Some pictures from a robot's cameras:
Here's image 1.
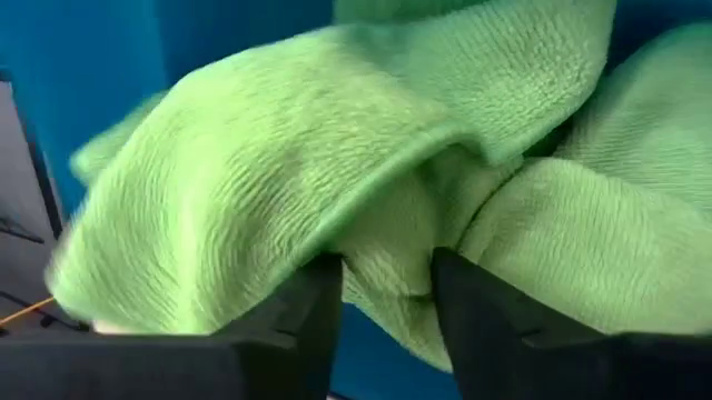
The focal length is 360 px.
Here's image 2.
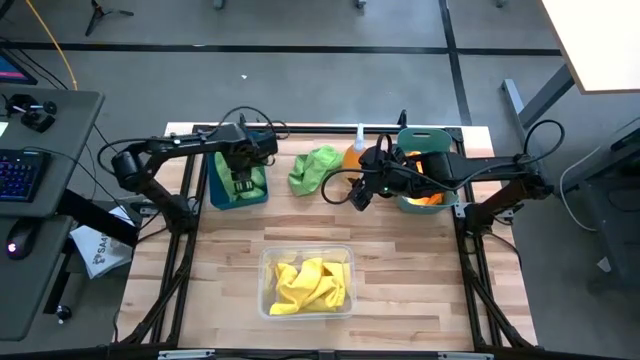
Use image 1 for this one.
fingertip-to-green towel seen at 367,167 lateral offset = Left 0.008 m
